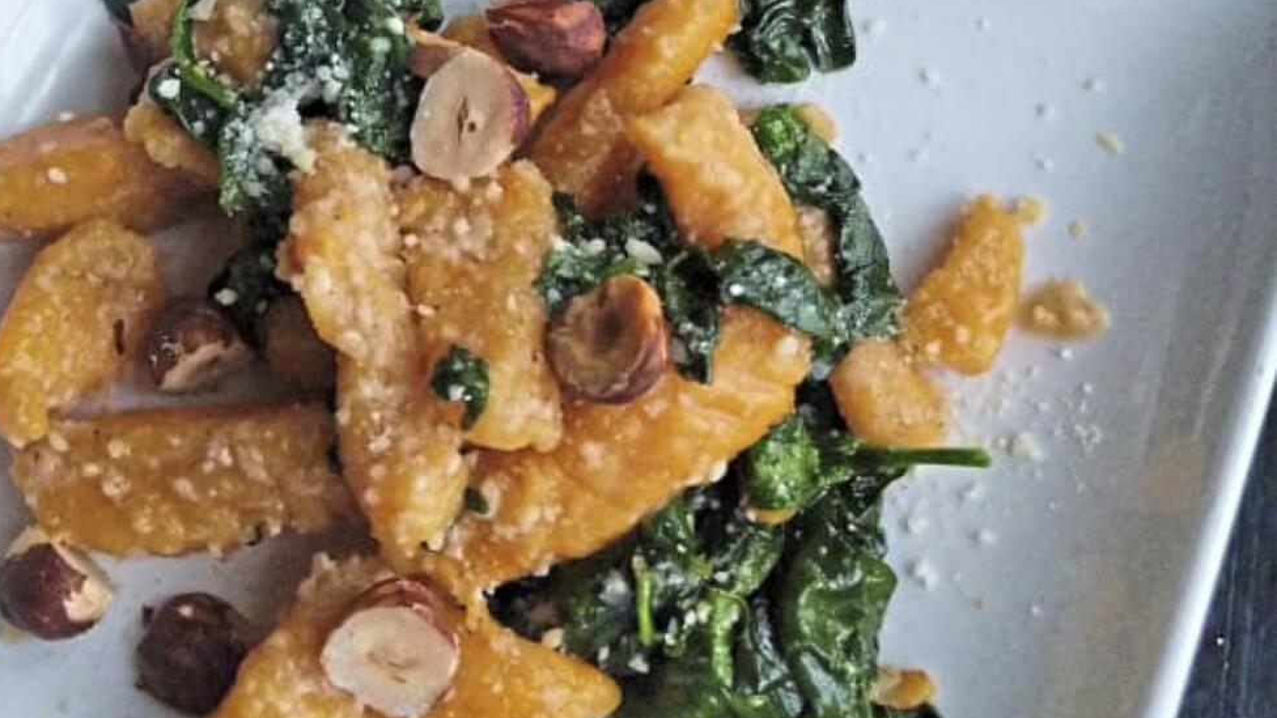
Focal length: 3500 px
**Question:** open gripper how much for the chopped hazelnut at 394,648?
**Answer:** approx. 15 millimeters

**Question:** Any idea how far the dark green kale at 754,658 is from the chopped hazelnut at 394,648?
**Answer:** approx. 45 millimeters

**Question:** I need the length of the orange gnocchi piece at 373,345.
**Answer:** approx. 49 millimeters

